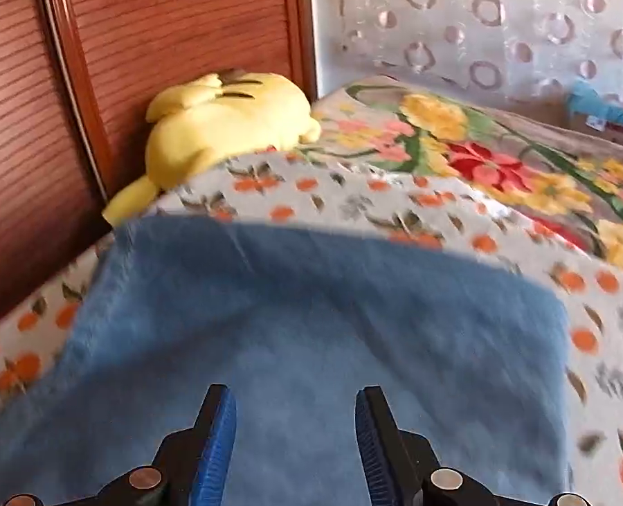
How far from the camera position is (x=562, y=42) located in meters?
1.402

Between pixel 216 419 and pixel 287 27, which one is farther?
pixel 287 27

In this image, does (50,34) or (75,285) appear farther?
(50,34)

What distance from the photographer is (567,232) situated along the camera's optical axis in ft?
2.575

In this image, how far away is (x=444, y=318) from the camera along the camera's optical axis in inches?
6.97

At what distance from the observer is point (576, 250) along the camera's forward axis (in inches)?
10.63

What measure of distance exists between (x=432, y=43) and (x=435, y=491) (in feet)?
6.588

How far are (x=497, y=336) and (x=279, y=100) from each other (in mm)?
802

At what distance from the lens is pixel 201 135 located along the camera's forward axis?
0.719 metres

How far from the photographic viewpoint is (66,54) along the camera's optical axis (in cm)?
58.7

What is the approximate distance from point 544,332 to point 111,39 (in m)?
0.798

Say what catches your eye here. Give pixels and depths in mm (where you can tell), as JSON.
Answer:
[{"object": "jeans", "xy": [333, 338]}, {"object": "floral blanket", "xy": [541, 165], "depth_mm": 969}]

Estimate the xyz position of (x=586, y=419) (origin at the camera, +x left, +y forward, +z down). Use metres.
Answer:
(-0.148, 0.182, 0.085)

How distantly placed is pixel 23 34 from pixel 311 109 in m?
0.770

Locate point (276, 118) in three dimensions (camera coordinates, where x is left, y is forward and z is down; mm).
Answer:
(69, 835, -272)

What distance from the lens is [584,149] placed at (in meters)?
1.027

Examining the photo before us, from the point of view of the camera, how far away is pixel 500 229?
28.5 cm

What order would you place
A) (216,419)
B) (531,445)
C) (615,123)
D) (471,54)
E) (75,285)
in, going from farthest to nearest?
(471,54) > (615,123) > (75,285) > (531,445) > (216,419)
